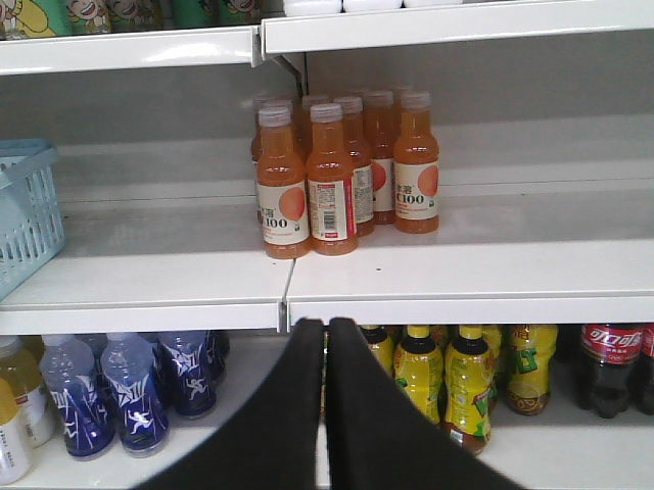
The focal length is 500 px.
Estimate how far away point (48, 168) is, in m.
0.707
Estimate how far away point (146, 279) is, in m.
0.652
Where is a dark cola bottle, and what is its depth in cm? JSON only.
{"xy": [610, 369], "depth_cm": 73.1}
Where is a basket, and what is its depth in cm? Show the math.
Pixel: (26, 214)
Edges: (32, 139), (32, 275)
Apparent size = 275 − 139 = 136 px
Physical size ≈ 19.6 cm
Distance = focal length × physical size / apparent size = 500 × 19.6 / 136 = 72.1 cm
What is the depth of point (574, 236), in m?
0.683
